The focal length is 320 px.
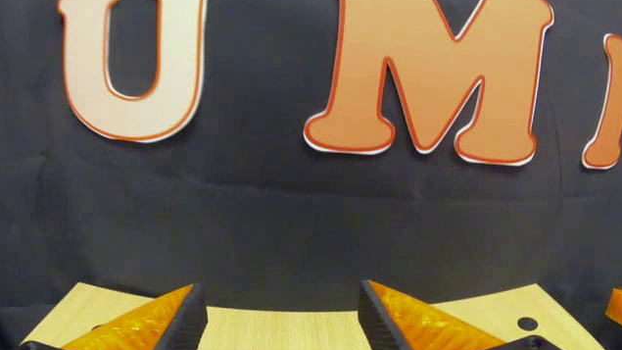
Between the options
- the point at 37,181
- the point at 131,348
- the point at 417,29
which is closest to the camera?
the point at 131,348

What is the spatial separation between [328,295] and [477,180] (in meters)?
0.311

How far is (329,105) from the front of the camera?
14.63 inches

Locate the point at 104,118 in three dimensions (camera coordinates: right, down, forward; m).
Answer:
(-0.307, -0.096, 0.388)

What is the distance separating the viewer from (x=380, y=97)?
14.37 inches

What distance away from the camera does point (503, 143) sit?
1.256ft

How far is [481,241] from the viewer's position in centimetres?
45.1

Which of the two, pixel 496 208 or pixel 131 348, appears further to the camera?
pixel 496 208

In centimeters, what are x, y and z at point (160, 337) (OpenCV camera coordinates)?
(-5.3, 6.8, 9.0)

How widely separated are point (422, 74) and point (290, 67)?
163 mm

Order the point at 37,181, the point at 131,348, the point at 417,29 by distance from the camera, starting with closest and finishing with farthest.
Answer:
the point at 131,348 < the point at 417,29 < the point at 37,181

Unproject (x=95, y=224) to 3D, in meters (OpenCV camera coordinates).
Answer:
(-0.373, 0.101, 0.448)

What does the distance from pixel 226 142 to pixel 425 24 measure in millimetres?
309

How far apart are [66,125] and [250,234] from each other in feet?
1.218

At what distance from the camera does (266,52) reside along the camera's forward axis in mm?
350

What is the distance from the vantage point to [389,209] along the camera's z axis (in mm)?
425

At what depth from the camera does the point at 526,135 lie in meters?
0.382

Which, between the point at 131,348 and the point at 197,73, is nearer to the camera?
the point at 131,348

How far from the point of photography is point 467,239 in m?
0.449

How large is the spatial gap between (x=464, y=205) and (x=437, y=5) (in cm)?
32.1

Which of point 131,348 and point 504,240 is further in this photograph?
point 504,240

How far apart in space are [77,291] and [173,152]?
1.517 feet

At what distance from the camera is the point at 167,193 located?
424mm
